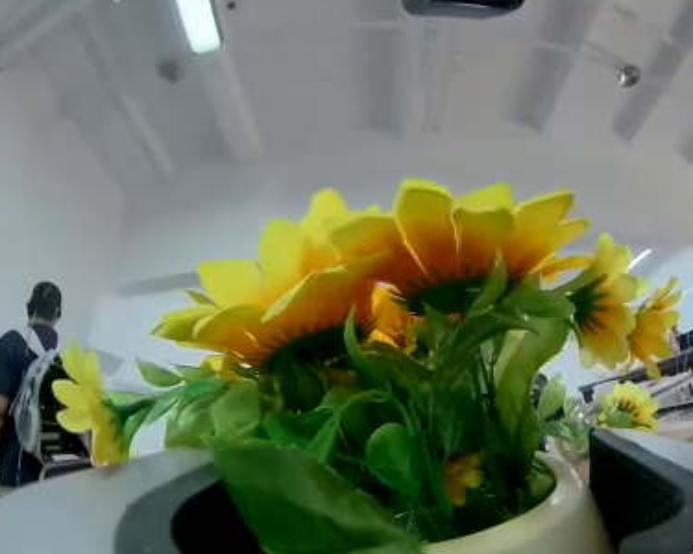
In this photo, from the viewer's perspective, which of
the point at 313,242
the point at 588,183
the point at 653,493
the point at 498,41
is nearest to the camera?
the point at 653,493

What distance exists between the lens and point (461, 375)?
84mm

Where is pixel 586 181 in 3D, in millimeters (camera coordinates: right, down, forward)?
(2307, -1043, 2055)

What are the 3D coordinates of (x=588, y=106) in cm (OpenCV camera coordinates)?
(219.4, -179.4, 184.0)

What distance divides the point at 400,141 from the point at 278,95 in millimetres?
1083

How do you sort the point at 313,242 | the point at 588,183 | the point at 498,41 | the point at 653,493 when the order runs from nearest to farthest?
the point at 653,493 → the point at 313,242 → the point at 498,41 → the point at 588,183

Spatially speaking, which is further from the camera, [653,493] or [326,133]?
[326,133]

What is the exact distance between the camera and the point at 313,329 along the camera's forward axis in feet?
0.334

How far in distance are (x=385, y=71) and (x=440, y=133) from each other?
808 millimetres

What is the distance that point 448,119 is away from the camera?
226.2cm

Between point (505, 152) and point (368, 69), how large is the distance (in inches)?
56.82

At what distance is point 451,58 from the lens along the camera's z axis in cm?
172.8

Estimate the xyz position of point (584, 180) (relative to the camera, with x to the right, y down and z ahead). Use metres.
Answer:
(2.292, -1.063, 2.066)

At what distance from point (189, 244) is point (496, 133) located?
282.9cm

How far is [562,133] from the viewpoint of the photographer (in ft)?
7.155

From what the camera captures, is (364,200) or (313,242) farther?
(364,200)

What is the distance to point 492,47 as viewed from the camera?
1660 mm

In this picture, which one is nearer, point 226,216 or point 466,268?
point 466,268

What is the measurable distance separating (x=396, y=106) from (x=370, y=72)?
35.9 centimetres

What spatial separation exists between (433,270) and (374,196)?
2.139 m

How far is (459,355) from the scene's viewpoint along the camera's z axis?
8.5 centimetres

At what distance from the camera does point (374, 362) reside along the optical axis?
0.304 ft

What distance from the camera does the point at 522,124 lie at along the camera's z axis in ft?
7.214
